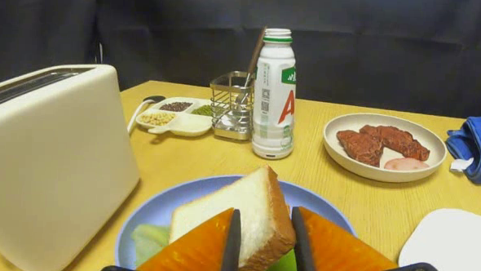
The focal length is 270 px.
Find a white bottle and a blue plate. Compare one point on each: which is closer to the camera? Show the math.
White bottle: at (275, 96), depth ≈ 37.1 cm
Blue plate: at (164, 200), depth ≈ 23.7 cm
Depths: 23.7 < 37.1
Answer: blue plate
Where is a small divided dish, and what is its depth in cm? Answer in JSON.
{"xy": [177, 115], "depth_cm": 52.5}
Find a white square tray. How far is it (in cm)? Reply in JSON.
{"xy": [461, 251], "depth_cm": 17.3}
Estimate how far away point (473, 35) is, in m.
0.558
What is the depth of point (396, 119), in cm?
48.7
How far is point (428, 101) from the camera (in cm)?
66.5
